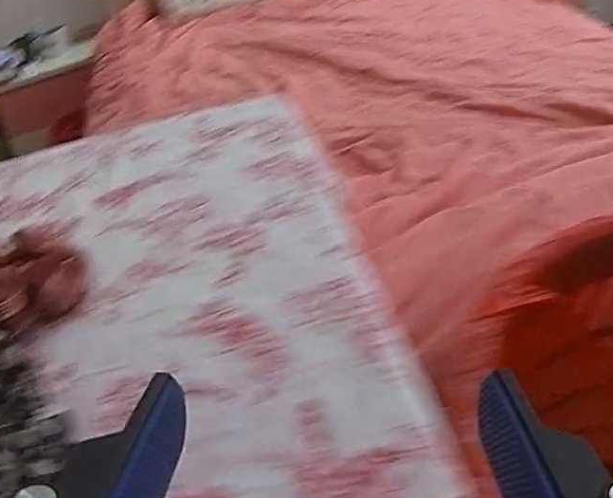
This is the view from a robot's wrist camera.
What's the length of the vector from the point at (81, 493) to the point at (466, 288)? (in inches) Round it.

~23 inches

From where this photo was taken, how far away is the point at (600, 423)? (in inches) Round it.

~15 inches

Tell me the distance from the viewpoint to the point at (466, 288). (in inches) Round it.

~25 inches

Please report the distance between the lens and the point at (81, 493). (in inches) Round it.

~3 inches

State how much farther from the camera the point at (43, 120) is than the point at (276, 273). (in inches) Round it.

~63 inches

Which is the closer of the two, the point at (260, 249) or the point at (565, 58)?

the point at (260, 249)

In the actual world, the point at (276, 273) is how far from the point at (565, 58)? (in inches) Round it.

~47 inches

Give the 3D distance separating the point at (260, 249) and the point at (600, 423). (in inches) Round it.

~11 inches

